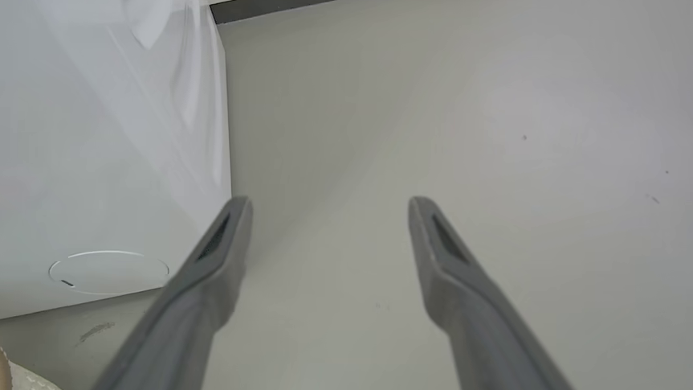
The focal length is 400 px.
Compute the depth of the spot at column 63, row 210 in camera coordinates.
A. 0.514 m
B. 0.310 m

B

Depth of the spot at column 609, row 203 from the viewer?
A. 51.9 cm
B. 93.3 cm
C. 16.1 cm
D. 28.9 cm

A

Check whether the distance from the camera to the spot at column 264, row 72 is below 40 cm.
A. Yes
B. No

B

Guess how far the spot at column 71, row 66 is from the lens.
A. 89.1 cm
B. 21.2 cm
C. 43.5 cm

B

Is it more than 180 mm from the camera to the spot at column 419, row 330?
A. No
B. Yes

B

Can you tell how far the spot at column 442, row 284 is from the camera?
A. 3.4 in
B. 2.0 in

A

